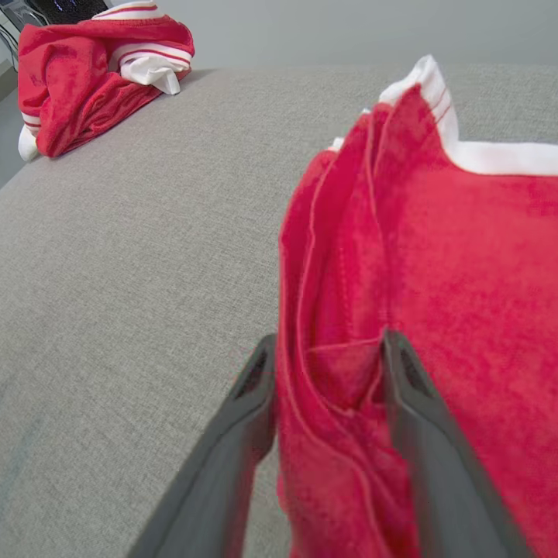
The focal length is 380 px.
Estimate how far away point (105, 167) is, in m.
0.32
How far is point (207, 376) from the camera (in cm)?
17.2
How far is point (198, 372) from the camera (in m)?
0.17
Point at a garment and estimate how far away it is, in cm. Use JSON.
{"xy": [98, 64], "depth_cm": 35.9}
